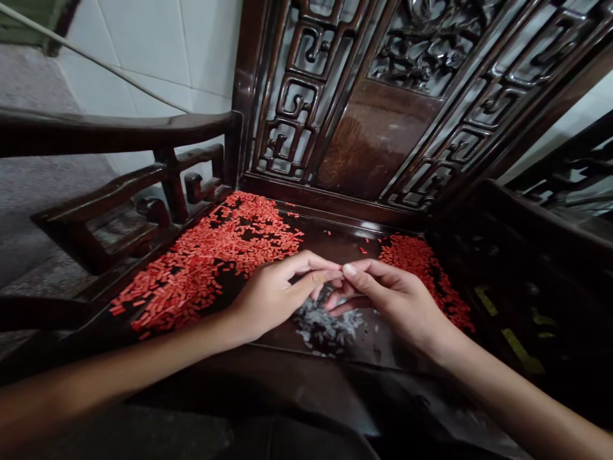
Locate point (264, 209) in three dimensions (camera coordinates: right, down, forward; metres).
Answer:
(-0.104, -0.068, 0.492)

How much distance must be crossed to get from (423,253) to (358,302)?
0.335 meters

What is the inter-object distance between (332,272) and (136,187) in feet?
0.819

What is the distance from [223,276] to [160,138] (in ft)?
0.853

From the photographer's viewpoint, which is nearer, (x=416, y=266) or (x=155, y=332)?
(x=155, y=332)

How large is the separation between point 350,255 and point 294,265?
0.254 m

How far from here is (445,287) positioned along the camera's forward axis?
41.4cm

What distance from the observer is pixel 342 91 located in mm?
368

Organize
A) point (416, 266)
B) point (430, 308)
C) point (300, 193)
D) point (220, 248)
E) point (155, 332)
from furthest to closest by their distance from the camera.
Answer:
point (300, 193)
point (416, 266)
point (220, 248)
point (155, 332)
point (430, 308)

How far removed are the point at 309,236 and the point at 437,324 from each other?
0.309 m

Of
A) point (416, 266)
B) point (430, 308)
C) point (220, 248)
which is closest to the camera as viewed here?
point (430, 308)

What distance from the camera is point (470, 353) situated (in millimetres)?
168

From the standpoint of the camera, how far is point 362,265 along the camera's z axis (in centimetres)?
23.0

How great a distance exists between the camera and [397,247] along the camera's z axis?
499 millimetres

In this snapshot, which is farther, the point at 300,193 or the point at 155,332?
the point at 300,193

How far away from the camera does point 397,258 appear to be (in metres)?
0.461

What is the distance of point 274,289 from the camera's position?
0.646 ft

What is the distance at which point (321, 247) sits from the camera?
0.435m

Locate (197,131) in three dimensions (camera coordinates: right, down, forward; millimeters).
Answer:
(-146, -176, 267)

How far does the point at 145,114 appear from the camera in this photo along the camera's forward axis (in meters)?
0.487

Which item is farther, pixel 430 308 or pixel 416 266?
pixel 416 266

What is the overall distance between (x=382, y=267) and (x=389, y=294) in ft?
0.139

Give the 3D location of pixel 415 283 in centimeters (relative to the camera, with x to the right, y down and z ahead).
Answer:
(11.4, 7.4, 20.8)
